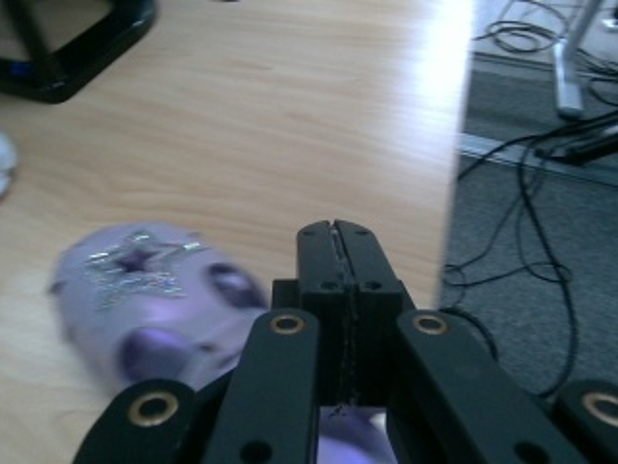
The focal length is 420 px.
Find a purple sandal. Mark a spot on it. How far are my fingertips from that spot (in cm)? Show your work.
Where the fingertips would meet: at (329, 255), depth ≈ 11.2 cm
Purple sandal: at (149, 290), depth ≈ 14.7 cm
Forward = object depth - fingertip depth = 14.7 - 11.2 = 3.5 cm
Right of the fingertips ≈ -6.0 cm
Down from the fingertips ≈ 1.4 cm
Distance = sqrt(forward^2 + right^2 + down^2) = sqrt(3.5^2 + (-6.0)^2 + 1.4^2) = 7.1 cm
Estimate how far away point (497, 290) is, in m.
0.929
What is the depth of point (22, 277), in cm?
21.0
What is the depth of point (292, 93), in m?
0.317
